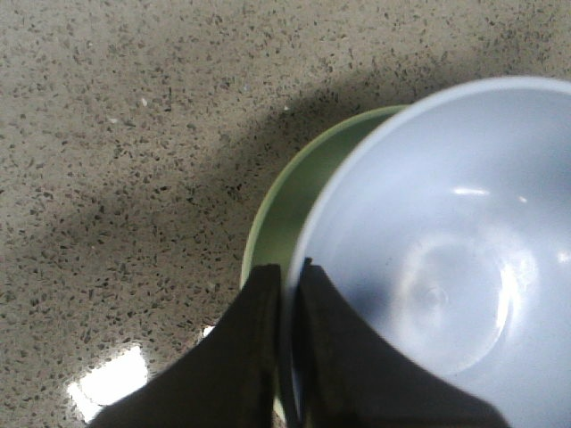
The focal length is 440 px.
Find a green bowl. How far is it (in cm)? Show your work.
Location: (286, 205)
Edges: (242, 283), (360, 114)
Span in the image = √((360 - 242)² + (283 - 114)²) = 206 px
Real span ≈ 8.4 cm
Distance from the camera = focal length · real span / span in the image = 440 · 8.4 / 206 = 17.9 cm
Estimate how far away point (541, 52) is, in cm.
24.1
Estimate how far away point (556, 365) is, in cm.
16.0
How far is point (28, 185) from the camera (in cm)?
18.2
